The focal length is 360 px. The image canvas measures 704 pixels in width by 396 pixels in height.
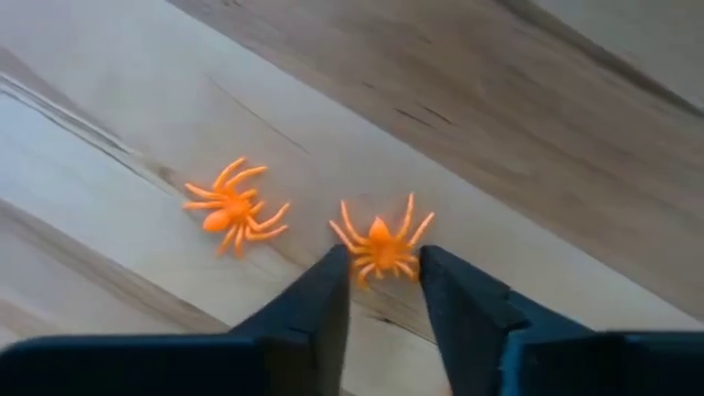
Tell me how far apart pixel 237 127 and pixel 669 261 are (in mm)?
127

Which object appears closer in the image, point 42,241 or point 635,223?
point 635,223

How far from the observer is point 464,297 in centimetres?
7.4

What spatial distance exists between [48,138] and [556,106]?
148 millimetres

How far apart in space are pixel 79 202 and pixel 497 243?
5.28 inches

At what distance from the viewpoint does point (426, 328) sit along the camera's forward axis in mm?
116

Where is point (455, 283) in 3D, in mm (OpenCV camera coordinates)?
(22, 19, 79)

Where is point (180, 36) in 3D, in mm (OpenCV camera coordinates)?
(-48, -44, 96)

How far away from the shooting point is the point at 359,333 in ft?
0.40

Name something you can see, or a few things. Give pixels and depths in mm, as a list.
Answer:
- orange spider (378, 246): 108 mm

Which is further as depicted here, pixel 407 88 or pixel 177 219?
pixel 177 219

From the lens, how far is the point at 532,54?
0.09m

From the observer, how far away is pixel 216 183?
10.8 centimetres

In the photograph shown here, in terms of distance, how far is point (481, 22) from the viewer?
8.6 centimetres

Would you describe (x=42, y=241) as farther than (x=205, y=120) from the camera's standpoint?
Yes

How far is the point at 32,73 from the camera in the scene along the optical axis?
105 millimetres

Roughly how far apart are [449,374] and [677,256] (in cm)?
7.3

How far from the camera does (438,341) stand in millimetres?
93
